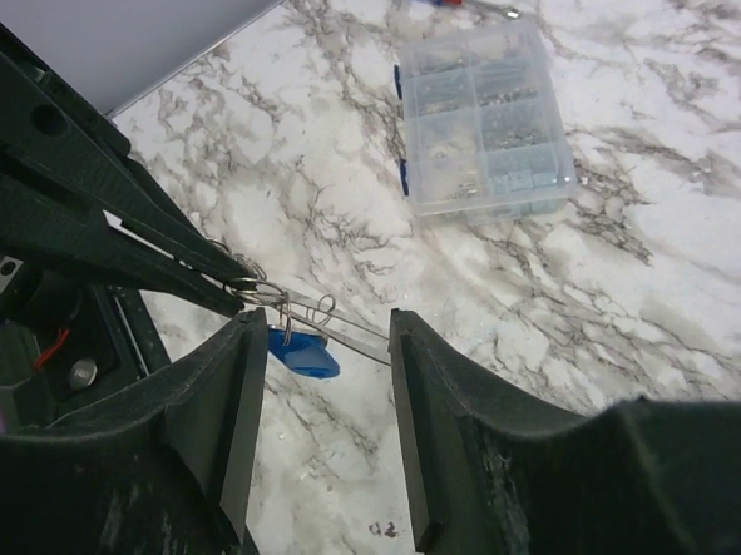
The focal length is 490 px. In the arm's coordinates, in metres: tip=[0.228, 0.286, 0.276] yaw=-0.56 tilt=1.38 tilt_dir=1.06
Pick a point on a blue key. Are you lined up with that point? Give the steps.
Blue key: at (304, 356)
Spot straight below the gripper: (422, 445)
Gap right in the image ≈ -0.020 m
Gap up in the image ≈ 0.003 m
Image right, in the arm's axes = (cos(yaw), sin(yaw)) = (cos(-0.56), sin(-0.56)) = (0.847, -0.531)
Image up, in the arm's axes = (-sin(yaw), cos(yaw)) = (0.531, 0.847)
Move = gap right * image right + gap up * image up = -0.020 * (0.847, -0.531) + 0.003 * (0.531, 0.847) = (-0.015, 0.013) m
New position = tip + move = (0.228, 0.286) + (-0.015, 0.013) = (0.213, 0.299) m
Distance to move = sqrt((-0.015)^2 + 0.013^2) = 0.01985 m
Lined up (within 0.02 m)? 0.01985 < 0.02, so yes
